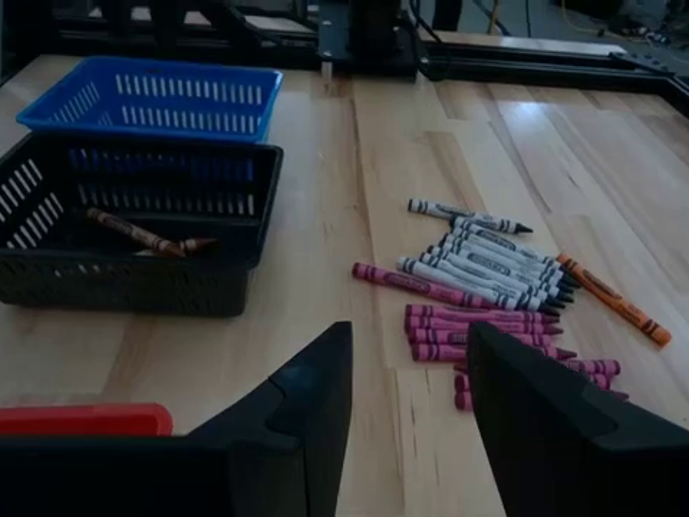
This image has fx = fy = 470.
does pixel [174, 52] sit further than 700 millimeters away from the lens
no
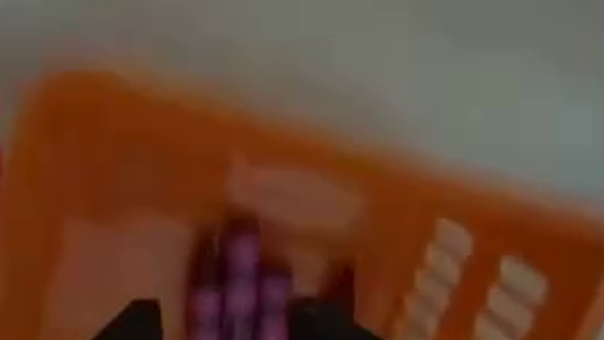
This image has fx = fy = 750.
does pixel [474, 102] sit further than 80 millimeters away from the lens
yes
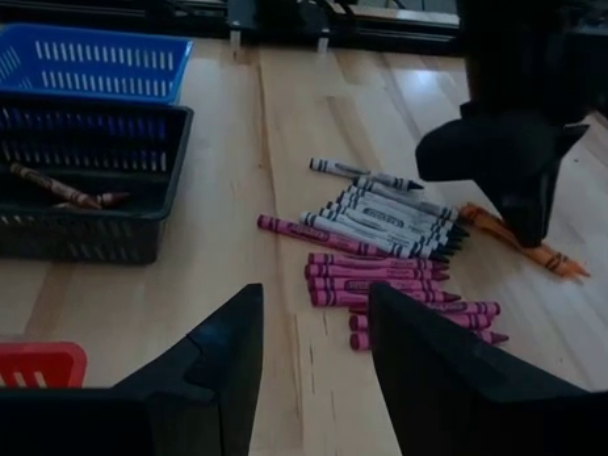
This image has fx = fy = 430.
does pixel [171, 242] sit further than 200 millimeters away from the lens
yes
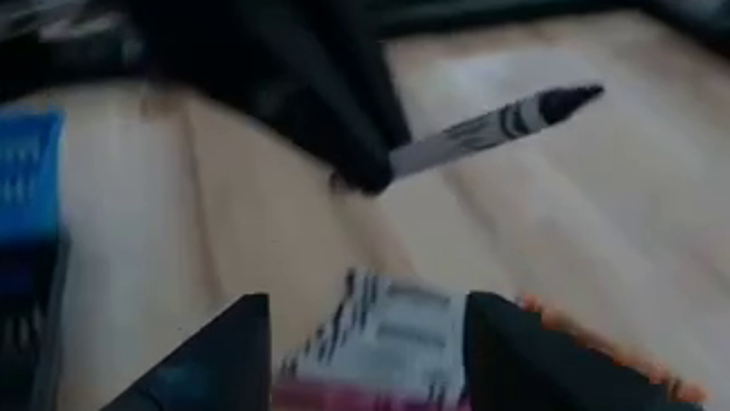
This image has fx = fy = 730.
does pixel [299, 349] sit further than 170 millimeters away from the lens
yes
